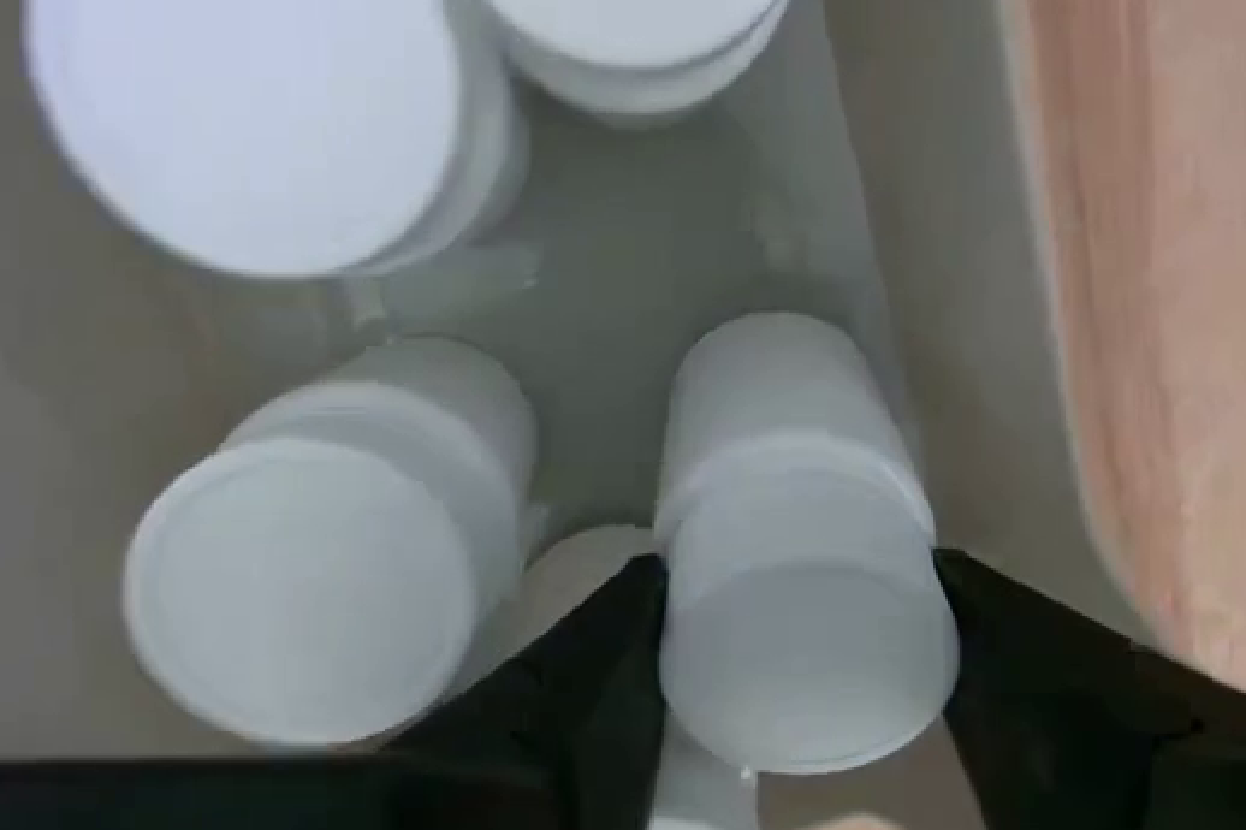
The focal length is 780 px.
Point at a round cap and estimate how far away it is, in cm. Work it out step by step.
Pixel: (297, 568)
Endpoints: (126, 593), (475, 593)
Size in pixels = 475 - 126 = 349 px
Real size ≈ 3.7 cm
Distance = focal length × real size / size in pixels = 780 × 3.7 / 349 = 8.3 cm
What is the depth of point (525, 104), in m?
0.132
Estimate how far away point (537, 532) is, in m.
0.155
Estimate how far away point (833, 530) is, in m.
0.086
